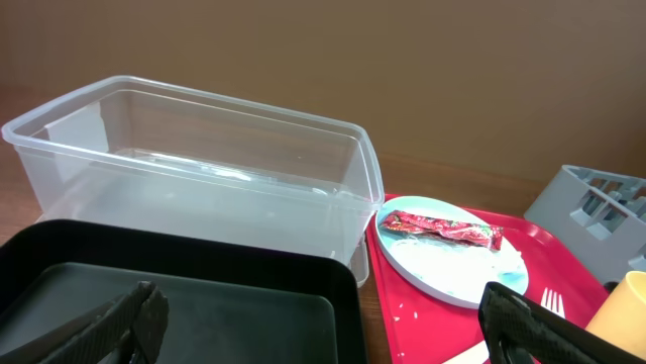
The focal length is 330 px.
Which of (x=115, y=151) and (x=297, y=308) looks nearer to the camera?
(x=297, y=308)

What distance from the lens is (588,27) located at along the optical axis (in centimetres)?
55.1

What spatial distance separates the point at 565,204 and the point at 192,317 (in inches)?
20.32

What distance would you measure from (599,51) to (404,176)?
1.346 ft

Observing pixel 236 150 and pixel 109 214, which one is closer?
pixel 109 214

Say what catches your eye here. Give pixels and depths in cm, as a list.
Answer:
- brown wall [424, 61]: 56.4 cm

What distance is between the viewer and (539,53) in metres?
0.568

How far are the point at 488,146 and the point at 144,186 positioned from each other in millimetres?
624

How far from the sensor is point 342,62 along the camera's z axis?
557 mm

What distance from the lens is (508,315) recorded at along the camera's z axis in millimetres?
80

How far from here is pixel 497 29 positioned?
54.4cm

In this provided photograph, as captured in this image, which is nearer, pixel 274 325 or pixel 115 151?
pixel 274 325

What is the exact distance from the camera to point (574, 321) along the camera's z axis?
35.6 centimetres

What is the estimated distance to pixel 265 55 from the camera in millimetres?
544

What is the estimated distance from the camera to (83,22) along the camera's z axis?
1.644 feet

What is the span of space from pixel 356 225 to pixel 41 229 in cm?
25.5

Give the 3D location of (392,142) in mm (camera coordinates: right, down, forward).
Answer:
(134, -80, 640)

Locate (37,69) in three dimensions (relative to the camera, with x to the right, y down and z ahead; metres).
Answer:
(-0.469, -0.187, 0.533)
